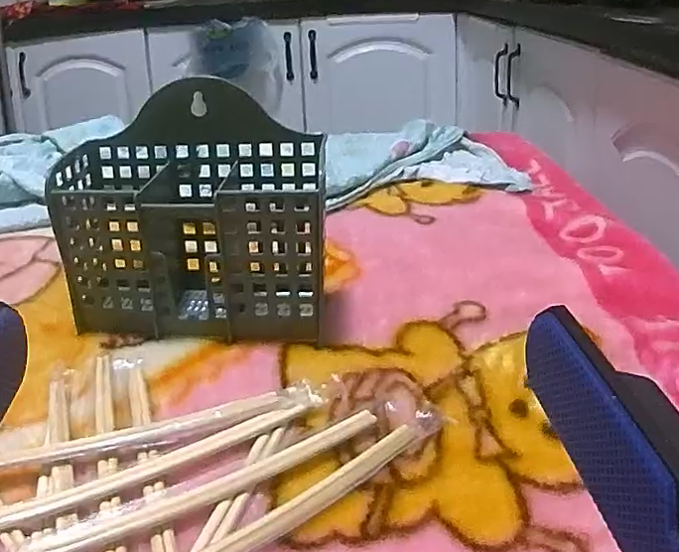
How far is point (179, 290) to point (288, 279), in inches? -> 3.1 inches
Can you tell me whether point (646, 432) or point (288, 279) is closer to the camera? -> point (646, 432)
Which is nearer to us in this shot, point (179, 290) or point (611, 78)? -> point (179, 290)
